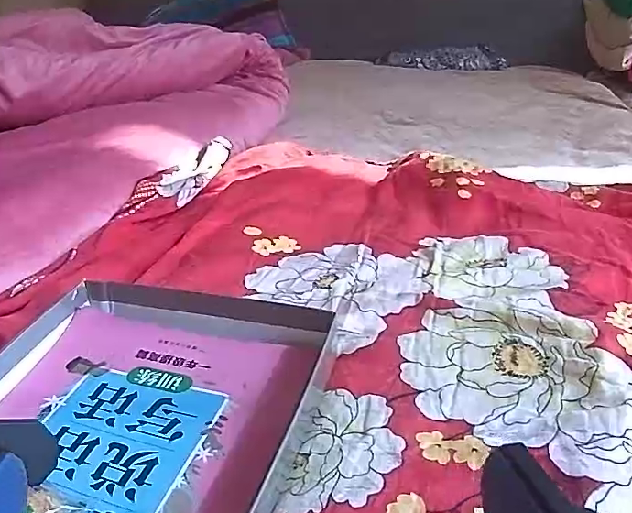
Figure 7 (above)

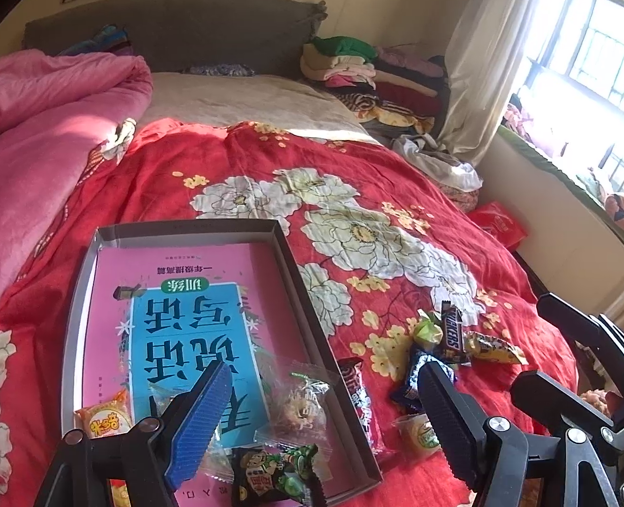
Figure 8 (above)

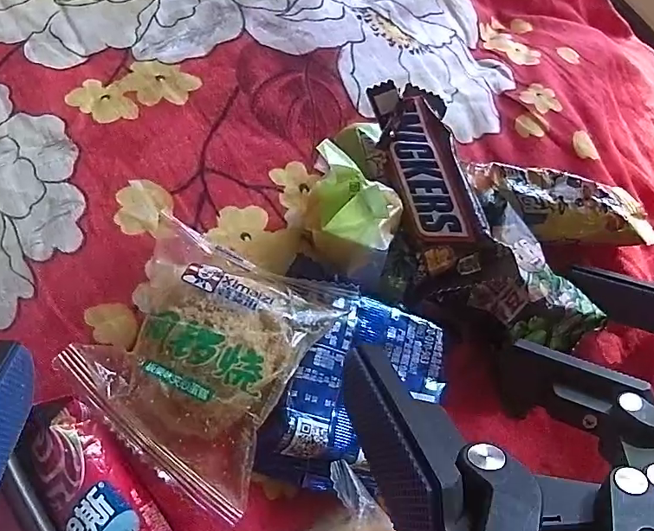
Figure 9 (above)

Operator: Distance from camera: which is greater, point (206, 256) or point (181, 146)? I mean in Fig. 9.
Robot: point (181, 146)
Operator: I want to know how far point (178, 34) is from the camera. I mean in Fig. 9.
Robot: roughly 20.2cm
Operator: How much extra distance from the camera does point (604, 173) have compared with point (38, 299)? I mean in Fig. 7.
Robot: roughly 31.1cm
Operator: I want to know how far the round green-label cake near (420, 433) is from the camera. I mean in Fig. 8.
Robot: roughly 20.0cm
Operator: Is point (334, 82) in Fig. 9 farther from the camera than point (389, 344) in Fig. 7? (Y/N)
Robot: N
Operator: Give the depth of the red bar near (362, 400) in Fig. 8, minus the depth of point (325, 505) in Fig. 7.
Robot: -6.6cm
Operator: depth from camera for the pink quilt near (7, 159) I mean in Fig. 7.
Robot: roughly 64.4cm
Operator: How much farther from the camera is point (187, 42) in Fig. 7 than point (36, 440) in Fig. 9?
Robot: 83.9cm
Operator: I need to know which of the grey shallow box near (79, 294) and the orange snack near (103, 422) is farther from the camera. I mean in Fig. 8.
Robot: the grey shallow box
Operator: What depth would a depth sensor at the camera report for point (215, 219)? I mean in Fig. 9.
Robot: roughly 17.8cm
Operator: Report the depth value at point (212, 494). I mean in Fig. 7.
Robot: roughly 29.1cm
